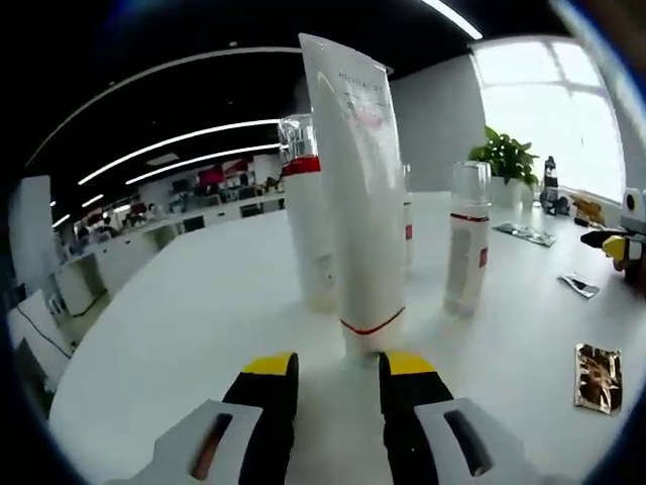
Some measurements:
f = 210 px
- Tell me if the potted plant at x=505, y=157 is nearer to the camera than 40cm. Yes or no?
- No
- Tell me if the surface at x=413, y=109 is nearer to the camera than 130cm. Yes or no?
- No
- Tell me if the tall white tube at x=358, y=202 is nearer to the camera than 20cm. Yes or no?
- Yes
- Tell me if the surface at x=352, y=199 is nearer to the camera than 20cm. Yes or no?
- Yes
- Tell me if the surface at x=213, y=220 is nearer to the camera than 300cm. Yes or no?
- Yes
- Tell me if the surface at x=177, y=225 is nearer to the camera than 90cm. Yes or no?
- No
